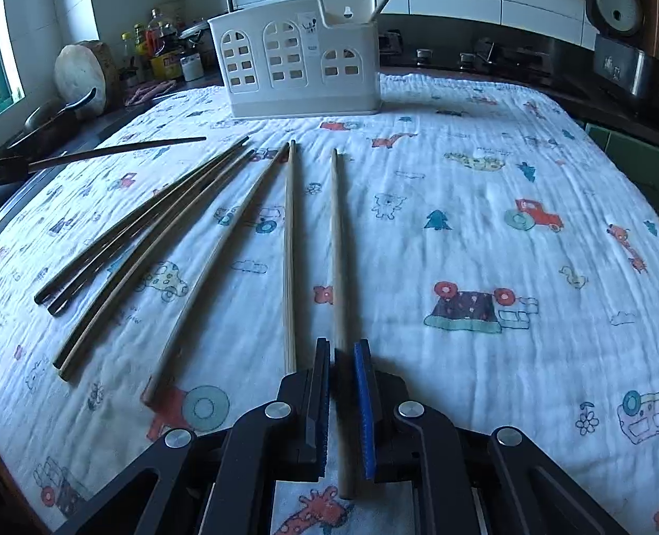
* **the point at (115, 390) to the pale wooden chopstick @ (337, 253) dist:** 13.6cm
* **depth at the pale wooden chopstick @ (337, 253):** 16.9cm
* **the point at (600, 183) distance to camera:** 20.5cm
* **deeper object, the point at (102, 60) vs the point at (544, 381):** the point at (102, 60)
